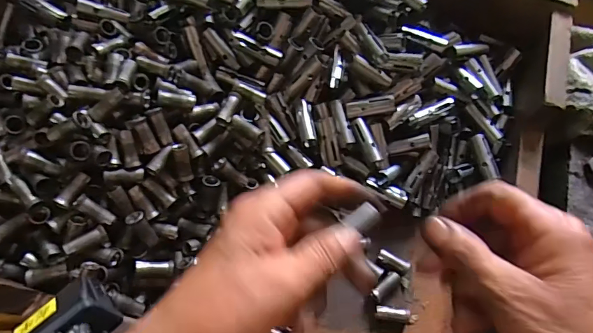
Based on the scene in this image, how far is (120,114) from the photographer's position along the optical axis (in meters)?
0.284

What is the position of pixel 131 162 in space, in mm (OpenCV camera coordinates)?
(-109, -3, 281)

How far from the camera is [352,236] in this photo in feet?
0.768

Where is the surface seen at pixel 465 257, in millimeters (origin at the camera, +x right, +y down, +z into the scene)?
(90, 49, 227)

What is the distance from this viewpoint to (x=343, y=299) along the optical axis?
32.9cm

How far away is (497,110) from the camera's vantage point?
34.0 centimetres

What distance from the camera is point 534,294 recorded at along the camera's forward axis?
0.673 feet

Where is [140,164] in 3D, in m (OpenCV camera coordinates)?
(-0.104, -0.002, 0.284)

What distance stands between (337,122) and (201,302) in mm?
181

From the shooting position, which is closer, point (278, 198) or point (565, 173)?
point (278, 198)

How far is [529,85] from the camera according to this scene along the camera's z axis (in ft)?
1.085

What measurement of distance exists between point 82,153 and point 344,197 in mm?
167

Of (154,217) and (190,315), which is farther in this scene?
(154,217)

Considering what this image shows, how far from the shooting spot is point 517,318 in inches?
8.08

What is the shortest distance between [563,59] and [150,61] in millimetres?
300

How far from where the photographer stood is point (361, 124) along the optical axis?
0.324 metres

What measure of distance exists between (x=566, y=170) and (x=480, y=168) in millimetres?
76

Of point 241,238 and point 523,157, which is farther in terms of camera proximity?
point 523,157

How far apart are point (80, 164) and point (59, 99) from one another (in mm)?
44

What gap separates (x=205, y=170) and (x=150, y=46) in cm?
9.6

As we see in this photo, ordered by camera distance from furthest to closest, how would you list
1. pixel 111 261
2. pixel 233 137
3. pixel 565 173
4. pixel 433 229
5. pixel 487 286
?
pixel 565 173 > pixel 233 137 > pixel 111 261 > pixel 433 229 > pixel 487 286

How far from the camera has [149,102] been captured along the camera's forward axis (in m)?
0.290

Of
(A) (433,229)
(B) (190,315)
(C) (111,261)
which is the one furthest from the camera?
(C) (111,261)
